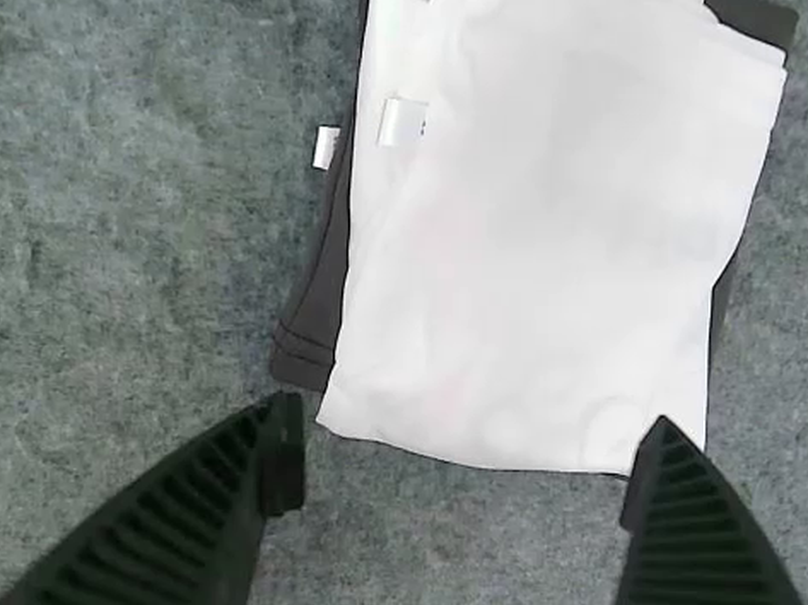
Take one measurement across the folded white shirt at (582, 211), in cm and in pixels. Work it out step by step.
True span ≈ 13.9 cm
Edge pixels: (337, 153), (737, 249)
Span in the image = √((737 - 337)² + (249 - 153)²) = 411 px
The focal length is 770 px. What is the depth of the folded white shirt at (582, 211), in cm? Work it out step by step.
Distance = focal length × true span / span in the image = 770 × 13.9 / 411 = 26.0 cm
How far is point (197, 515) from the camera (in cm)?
10.1
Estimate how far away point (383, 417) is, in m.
0.250
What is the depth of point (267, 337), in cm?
27.6
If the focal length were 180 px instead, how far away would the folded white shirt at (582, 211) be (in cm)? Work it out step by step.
Distance = focal length × true span / span in the image = 180 × 13.9 / 411 = 6.1 cm
